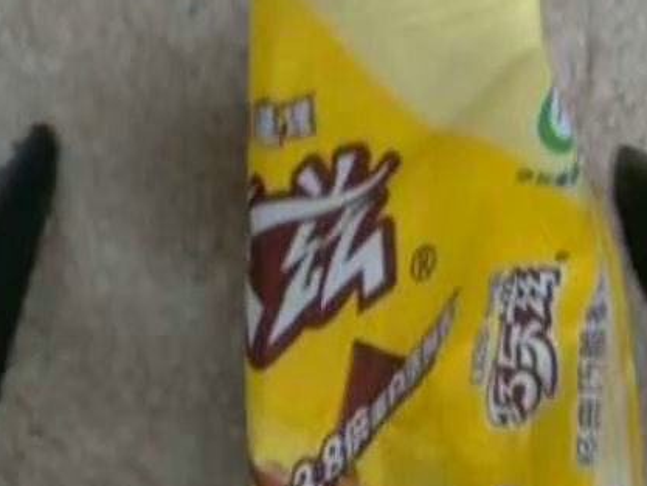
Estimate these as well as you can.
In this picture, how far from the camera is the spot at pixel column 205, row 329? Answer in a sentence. From where the picture was taken, the spot at pixel column 205, row 329 is about 13.4 cm away.
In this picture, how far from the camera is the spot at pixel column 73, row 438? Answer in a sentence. From where the picture was taken, the spot at pixel column 73, row 438 is about 13.1 cm away.
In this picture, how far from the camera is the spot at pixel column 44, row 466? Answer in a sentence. From where the picture was taken, the spot at pixel column 44, row 466 is about 13.1 cm away.
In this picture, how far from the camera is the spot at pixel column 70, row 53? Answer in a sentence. From where the picture was taken, the spot at pixel column 70, row 53 is about 12.3 cm away.
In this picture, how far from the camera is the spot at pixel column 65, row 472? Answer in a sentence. From where the picture was taken, the spot at pixel column 65, row 472 is about 13.2 cm away.
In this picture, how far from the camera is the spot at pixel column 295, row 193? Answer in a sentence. From where the picture was taken, the spot at pixel column 295, row 193 is about 11.1 cm away.
